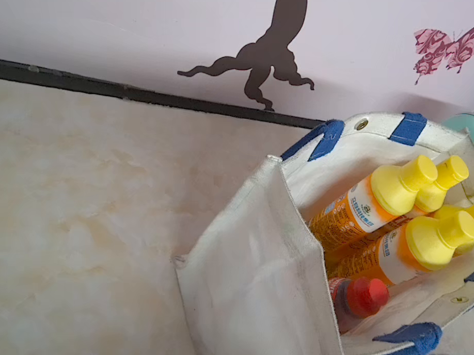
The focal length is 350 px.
1. What's the length of the vector from the bag at (250, 274) to the round red cap at (367, 297)?
4 inches
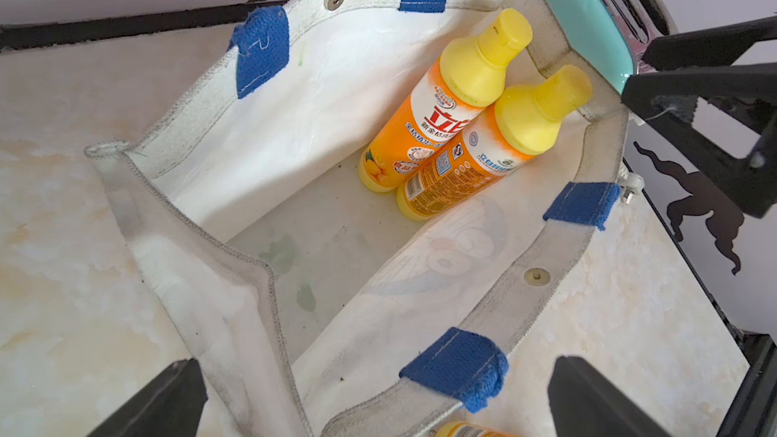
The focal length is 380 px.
2. What's the length of the vector from the tall orange plastic dish-soap bottle at (462, 83) to the bag at (265, 211)?
9 inches
